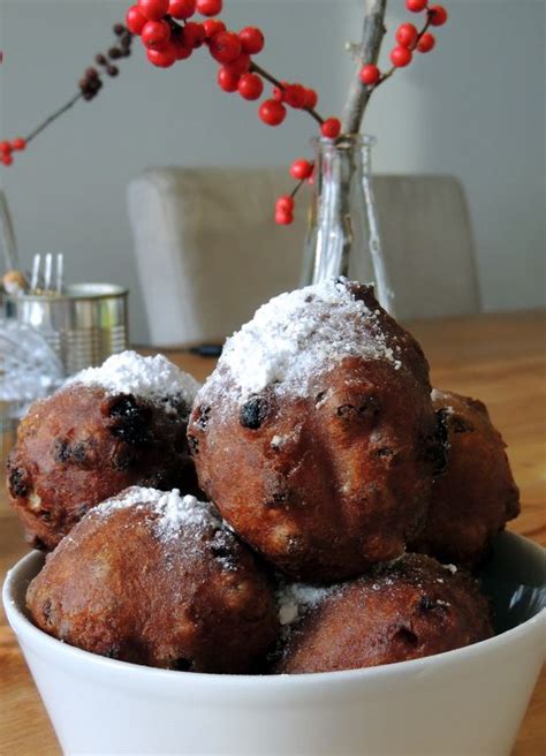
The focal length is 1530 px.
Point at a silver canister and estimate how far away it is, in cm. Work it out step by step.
Position in the image: (78, 322)
Edge pixels: (12, 311), (128, 330)
Span in the image = √((128 − 12)² + (330 − 311)²) = 118 px
True span ≈ 8.3 cm
Depth = focal length × true span ÷ span in the image = 1530 × 8.3 ÷ 118 = 107.6 cm
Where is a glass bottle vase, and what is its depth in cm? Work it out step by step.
Position in the image: (344, 219)
Edge pixels: (338, 141), (391, 314)
Span in the image = √((391 − 338)² + (314 − 141)²) = 181 px
True span ≈ 10.7 cm
Depth = focal length × true span ÷ span in the image = 1530 × 10.7 ÷ 181 = 90.4 cm
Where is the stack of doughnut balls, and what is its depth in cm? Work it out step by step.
Position in the image: (264, 499)
Edge pixels: (22, 520), (513, 482)
Span in the image = √((513 − 22)² + (520 − 482)²) = 492 px
True span ≈ 17.1 cm
Depth = focal length × true span ÷ span in the image = 1530 × 17.1 ÷ 492 = 53.2 cm
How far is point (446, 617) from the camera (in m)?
0.520
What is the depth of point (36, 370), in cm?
102.1
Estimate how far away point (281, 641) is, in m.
0.537
